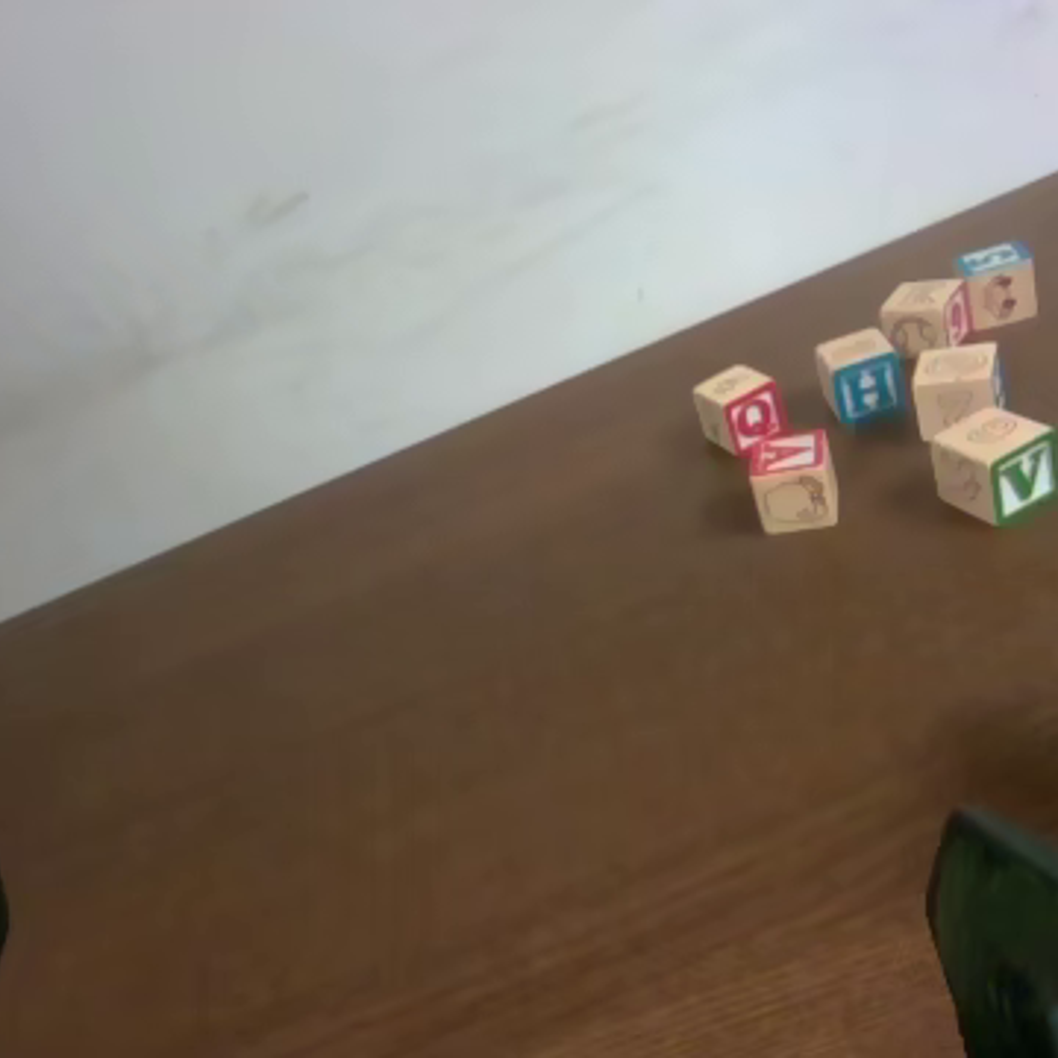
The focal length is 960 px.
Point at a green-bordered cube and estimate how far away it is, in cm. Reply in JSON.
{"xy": [994, 451], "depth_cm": 34.5}
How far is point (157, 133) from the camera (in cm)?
52.6
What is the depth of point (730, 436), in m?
0.461
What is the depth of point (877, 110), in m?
0.568
